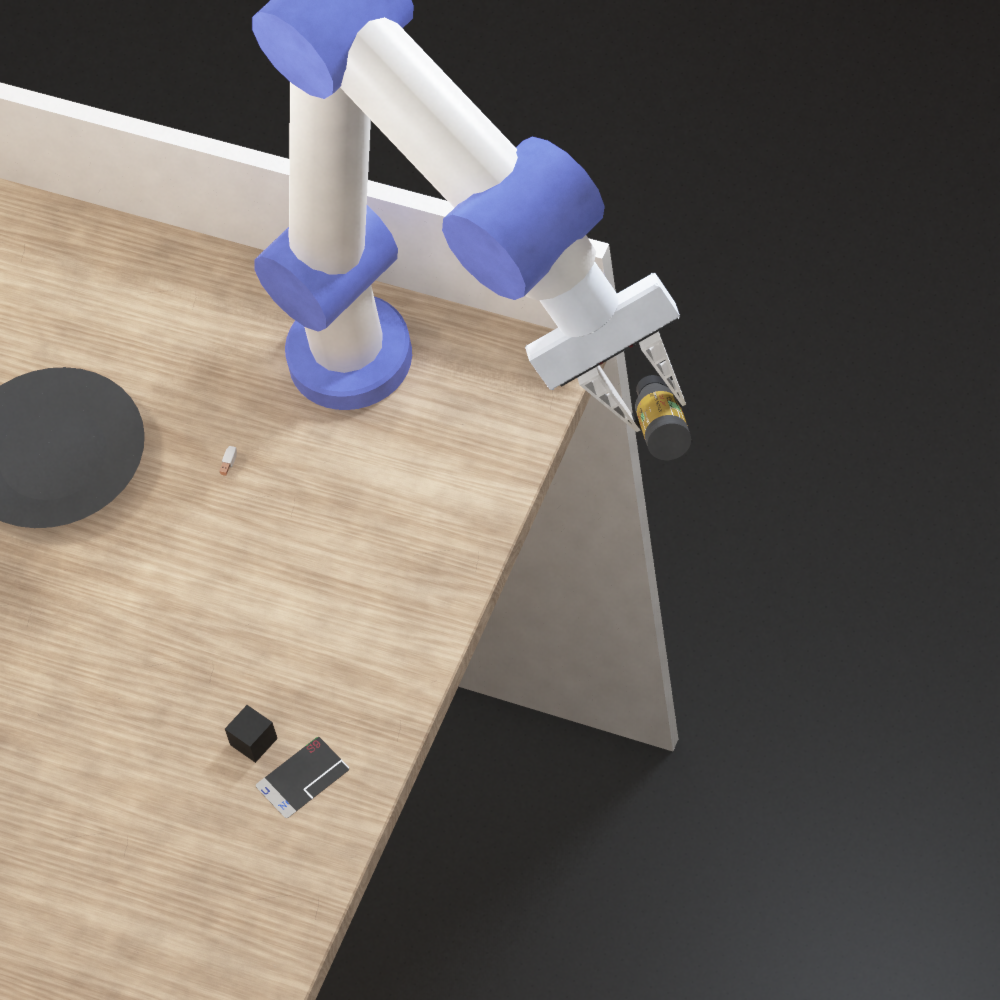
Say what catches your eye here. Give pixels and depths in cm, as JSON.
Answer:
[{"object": "plug", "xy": [228, 460], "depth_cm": 429.3}, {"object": "cube", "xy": [251, 733], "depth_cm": 407.8}]

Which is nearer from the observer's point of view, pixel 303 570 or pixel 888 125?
pixel 303 570

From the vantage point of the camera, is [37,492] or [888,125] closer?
[37,492]

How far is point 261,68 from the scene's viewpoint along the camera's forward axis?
580.7 centimetres

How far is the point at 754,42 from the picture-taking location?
5.735 metres

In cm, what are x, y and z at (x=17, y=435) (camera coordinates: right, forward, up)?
(-53.5, 434.8, 7.2)

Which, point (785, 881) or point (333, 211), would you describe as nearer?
point (333, 211)

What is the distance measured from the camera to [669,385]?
3842mm

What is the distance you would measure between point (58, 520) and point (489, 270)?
768mm

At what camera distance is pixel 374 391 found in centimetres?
430.2

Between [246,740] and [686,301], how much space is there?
1.612 metres

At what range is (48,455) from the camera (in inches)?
170.45

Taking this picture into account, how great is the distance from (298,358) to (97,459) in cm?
24.8

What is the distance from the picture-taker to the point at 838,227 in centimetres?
554.3

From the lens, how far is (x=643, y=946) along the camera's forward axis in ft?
16.338

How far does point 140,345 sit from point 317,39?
799mm

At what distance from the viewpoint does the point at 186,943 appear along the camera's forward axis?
3996 millimetres

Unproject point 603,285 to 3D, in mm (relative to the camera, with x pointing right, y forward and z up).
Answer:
(99, 3758, 206)
